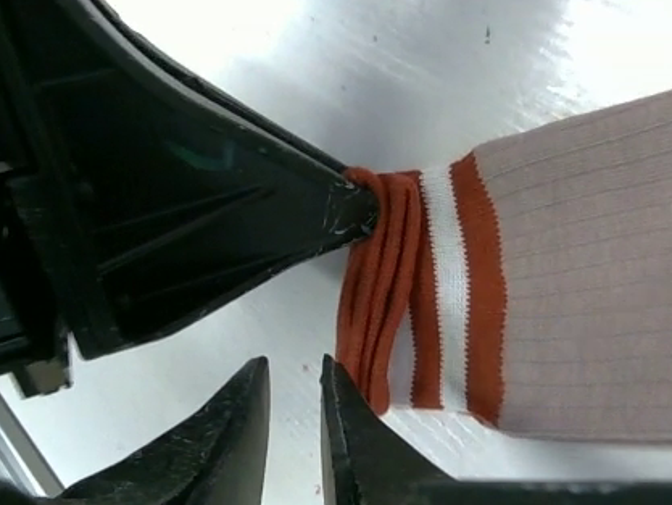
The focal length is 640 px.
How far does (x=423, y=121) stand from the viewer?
0.603ft

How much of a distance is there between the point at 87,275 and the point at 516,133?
111 millimetres

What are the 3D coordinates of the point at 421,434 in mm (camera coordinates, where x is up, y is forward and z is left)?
(-55, 189, -26)

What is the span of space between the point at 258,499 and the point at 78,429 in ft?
0.722

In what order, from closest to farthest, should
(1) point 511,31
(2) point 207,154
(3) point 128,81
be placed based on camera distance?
(3) point 128,81
(2) point 207,154
(1) point 511,31

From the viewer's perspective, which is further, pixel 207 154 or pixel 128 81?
pixel 207 154

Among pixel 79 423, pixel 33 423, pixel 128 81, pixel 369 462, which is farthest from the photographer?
pixel 33 423

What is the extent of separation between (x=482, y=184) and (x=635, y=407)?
6.8cm

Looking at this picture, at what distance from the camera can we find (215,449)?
89 mm

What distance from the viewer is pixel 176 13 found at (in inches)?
9.52

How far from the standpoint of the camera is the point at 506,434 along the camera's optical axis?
173 mm

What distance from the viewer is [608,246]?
15.6 centimetres

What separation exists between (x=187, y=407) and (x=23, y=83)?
0.552ft

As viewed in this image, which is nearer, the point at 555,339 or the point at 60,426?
the point at 555,339

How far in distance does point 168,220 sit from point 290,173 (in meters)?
0.032

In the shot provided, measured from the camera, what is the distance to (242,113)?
0.166 metres

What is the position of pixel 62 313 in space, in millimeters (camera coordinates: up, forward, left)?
(-13, 134, 59)

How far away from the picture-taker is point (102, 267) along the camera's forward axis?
0.135m

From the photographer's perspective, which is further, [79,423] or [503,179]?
[79,423]

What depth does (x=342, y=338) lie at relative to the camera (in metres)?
0.186

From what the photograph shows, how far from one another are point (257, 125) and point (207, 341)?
105 mm

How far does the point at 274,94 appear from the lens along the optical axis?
21.6 cm

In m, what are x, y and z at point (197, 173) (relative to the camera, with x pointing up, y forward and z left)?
(0.018, 0.146, 0.032)
